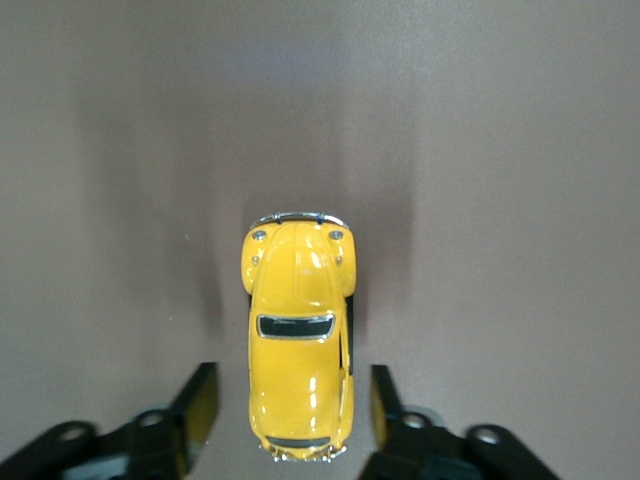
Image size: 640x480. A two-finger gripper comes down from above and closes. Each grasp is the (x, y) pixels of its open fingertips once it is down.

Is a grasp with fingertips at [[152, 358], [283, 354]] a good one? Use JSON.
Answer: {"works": false, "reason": "finger_hits_object"}

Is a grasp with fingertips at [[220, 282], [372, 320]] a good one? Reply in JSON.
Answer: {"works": true}

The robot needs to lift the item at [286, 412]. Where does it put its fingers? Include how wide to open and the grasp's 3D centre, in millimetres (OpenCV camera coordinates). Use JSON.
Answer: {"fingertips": [[234, 333], [371, 334]], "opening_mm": 60, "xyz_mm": [-9, 40, 169]}

